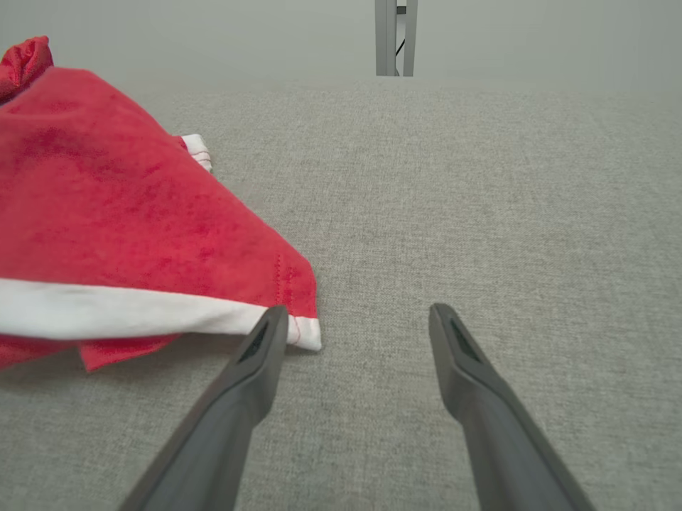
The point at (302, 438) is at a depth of 102 mm.
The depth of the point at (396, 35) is 574 mm.
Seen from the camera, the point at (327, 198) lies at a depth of 178 mm.
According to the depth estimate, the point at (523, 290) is 128 mm from the camera.
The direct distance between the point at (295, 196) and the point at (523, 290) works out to 114 mm.
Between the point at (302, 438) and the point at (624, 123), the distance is 286 mm.
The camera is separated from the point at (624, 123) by 233 mm.
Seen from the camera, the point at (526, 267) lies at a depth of 136 mm.
